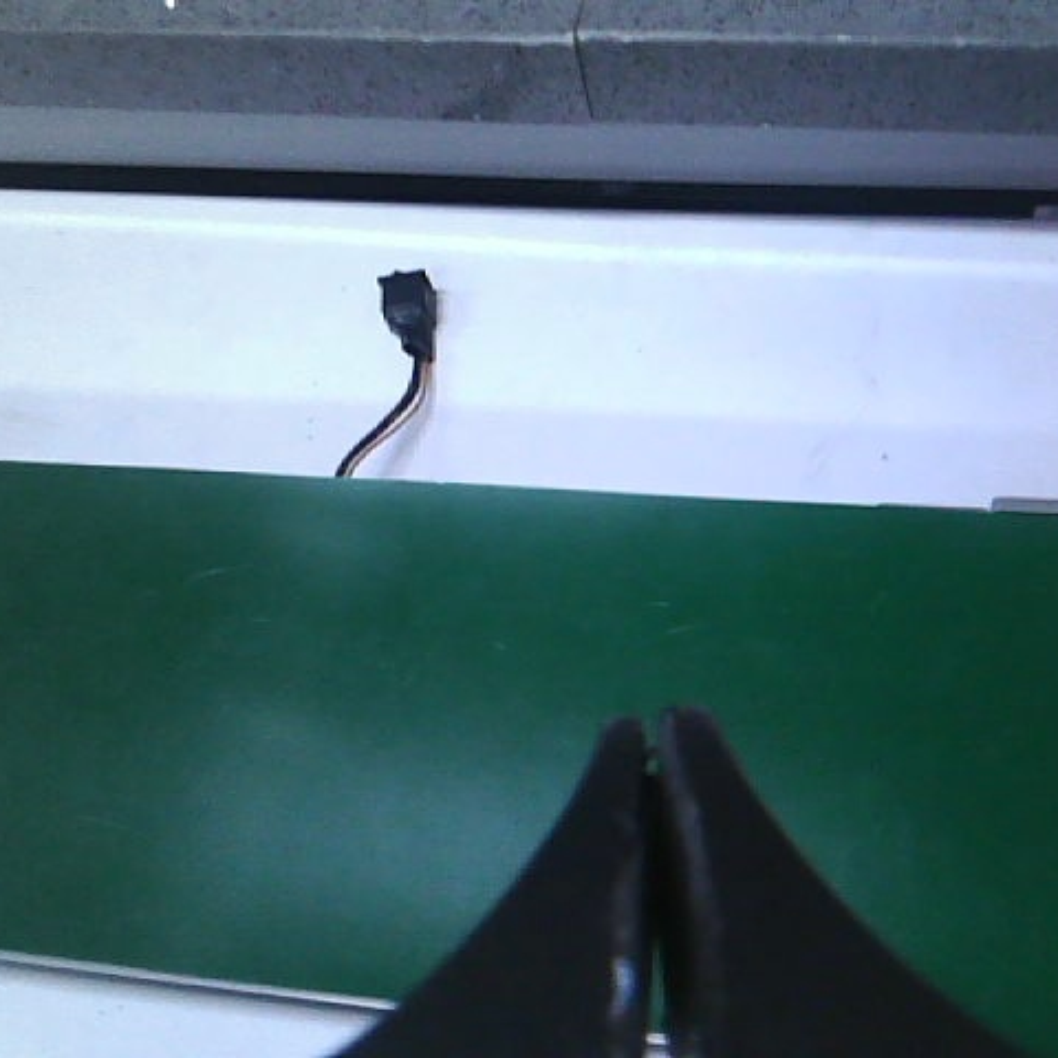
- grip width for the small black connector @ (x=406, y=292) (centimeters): 2.2
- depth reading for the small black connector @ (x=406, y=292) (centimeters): 45.2
